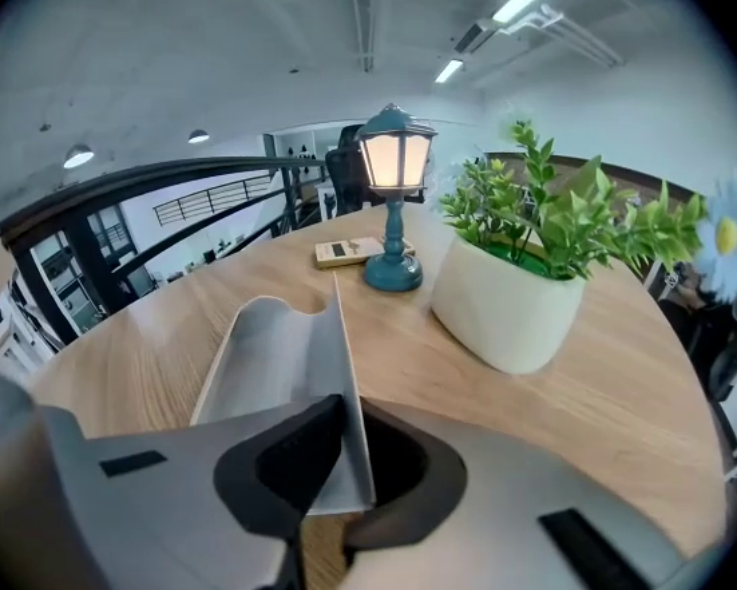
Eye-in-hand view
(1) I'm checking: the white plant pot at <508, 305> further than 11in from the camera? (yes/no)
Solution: No
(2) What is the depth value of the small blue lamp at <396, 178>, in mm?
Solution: 172mm
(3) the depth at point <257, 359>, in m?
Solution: 0.134m
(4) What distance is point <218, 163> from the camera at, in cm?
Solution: 61.2cm
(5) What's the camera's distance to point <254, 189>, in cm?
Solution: 493.5cm
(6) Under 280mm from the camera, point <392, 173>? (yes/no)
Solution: Yes
